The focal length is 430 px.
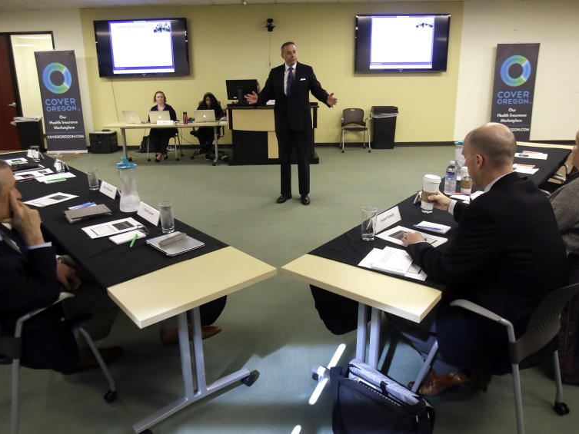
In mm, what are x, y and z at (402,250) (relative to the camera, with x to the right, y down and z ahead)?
(480, 144, 1841)

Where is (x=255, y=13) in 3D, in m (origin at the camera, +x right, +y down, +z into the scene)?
(-0.62, -3.70, 7.79)

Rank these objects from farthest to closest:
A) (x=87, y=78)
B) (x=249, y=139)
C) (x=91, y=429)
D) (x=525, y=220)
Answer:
1. (x=87, y=78)
2. (x=249, y=139)
3. (x=91, y=429)
4. (x=525, y=220)

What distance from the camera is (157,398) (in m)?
1.94

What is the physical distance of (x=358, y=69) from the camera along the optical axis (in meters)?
8.00

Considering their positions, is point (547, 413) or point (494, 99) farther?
point (494, 99)

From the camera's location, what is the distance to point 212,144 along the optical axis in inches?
309

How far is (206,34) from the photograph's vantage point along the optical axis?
7872 mm

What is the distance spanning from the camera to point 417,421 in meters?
1.45

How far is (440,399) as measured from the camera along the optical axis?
1931mm

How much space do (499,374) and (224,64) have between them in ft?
24.8

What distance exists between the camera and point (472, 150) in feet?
5.56

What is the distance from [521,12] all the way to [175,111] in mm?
6570

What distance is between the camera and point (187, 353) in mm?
1744

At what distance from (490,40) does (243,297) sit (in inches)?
296

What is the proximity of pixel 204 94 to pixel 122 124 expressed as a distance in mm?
1793

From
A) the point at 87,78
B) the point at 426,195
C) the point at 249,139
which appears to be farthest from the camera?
the point at 87,78

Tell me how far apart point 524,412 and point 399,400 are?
28.8 inches

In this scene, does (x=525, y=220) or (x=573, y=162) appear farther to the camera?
(x=573, y=162)

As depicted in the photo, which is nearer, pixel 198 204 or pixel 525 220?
pixel 525 220

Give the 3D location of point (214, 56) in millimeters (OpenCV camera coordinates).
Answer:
(-1395, -2997, 7984)

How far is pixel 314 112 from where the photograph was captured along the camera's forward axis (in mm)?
6910

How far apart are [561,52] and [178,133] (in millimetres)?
7259
